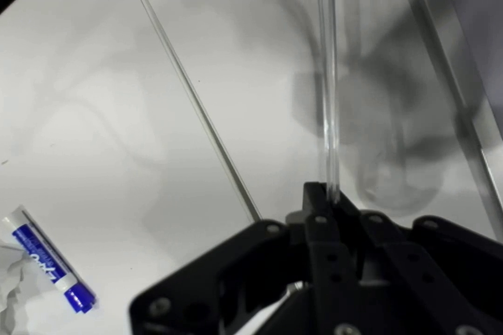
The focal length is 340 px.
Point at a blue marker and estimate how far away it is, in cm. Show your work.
Pixel: (26, 233)
Edge pixels: (11, 213), (88, 310)
Span in the image = sqrt((88 - 11)^2 + (310 - 213)^2) = 124 px
Physical span ≈ 12.5 cm
Distance = focal length * physical span / span in the image = 340 * 12.5 / 124 = 34.3 cm
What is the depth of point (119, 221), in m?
0.309
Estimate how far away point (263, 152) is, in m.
0.251
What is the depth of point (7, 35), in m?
0.294
